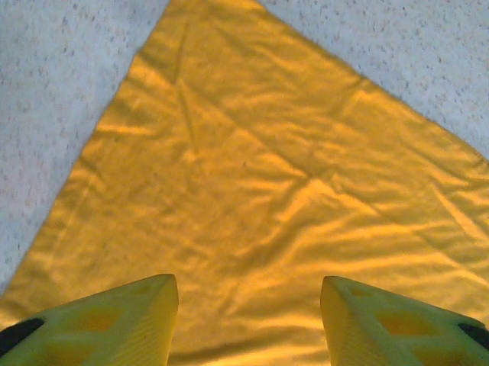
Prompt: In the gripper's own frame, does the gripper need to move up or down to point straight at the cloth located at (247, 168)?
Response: It's down.

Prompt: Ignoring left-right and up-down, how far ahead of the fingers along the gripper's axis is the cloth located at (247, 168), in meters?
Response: Estimated 0.189 meters.

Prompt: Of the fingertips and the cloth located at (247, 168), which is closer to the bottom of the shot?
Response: The fingertips are nearer the bottom of the shot than the cloth located at (247, 168).

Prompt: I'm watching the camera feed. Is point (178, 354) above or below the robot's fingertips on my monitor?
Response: In the picture, point (178, 354) is below the robot's fingertips.

